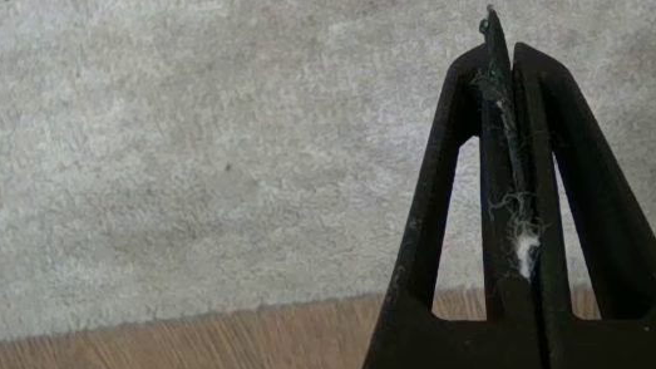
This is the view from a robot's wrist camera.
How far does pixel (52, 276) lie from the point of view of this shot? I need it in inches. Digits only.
23.3
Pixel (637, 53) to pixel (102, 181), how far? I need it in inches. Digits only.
13.5
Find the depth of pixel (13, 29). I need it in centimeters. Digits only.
50.3
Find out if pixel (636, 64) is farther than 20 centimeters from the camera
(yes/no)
yes
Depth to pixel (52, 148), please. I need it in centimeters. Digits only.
54.1
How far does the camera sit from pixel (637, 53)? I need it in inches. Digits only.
17.6
